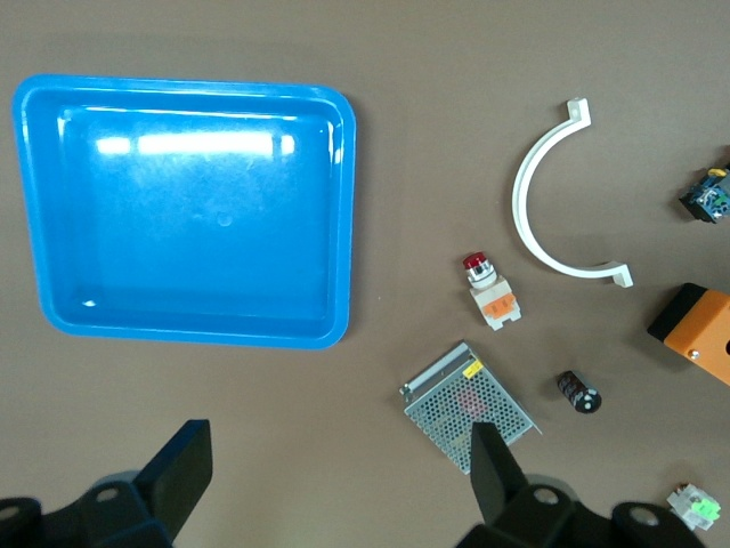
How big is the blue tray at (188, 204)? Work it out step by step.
True size ≈ 33.1 cm
Opposite edges: (28, 206), (352, 218)
Size in the image = √((352 − 28)² + (218 − 206)²) = 324 px
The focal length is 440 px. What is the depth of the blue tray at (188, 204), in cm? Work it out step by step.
Depth = focal length × true size ÷ size in the image = 440 × 33.1 ÷ 324 = 45.0 cm
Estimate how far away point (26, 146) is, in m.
0.432
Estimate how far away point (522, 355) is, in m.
0.504
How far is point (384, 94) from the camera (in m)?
0.439
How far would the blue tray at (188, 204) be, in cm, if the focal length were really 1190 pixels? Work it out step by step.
Depth = focal length × true size ÷ size in the image = 1190 × 33.1 ÷ 324 = 121.6 cm
